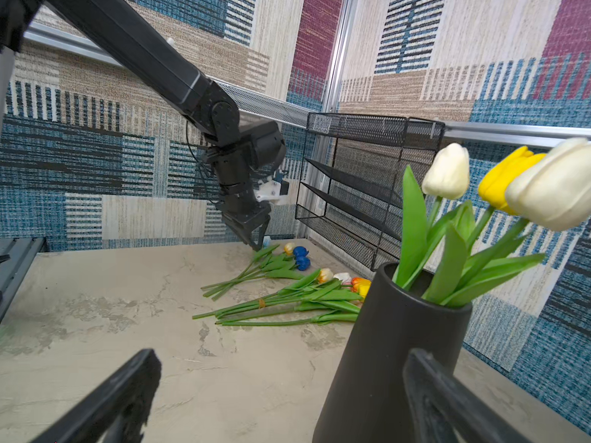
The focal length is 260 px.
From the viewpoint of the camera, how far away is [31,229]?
1.795ft

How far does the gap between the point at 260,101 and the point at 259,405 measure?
652 mm

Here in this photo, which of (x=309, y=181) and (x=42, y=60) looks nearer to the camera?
(x=42, y=60)

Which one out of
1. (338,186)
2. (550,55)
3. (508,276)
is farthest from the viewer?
(338,186)

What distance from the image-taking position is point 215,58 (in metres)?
0.644

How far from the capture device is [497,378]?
1.516 ft

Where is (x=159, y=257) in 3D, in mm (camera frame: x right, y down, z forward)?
(-323, 79, 591)

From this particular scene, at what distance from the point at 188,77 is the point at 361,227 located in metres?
0.583

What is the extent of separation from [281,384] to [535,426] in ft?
1.207

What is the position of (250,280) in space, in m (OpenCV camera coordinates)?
(-0.103, 0.124, 0.580)

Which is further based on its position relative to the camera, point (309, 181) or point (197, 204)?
point (309, 181)

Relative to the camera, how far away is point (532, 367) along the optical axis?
475 mm

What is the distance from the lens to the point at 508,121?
0.498m

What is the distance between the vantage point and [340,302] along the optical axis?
506mm

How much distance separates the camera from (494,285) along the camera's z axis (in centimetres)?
18.1

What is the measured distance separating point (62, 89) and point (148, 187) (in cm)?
24.6

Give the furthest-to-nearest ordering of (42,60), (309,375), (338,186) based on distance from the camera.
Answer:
(338,186), (42,60), (309,375)

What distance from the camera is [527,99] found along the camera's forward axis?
1.555ft

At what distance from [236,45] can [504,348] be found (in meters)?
0.868

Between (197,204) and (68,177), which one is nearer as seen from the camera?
(68,177)

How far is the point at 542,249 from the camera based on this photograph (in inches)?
18.43

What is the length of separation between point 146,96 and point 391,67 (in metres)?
0.619

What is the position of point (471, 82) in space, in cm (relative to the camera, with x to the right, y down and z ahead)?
(35.7, -26.6, 54.0)
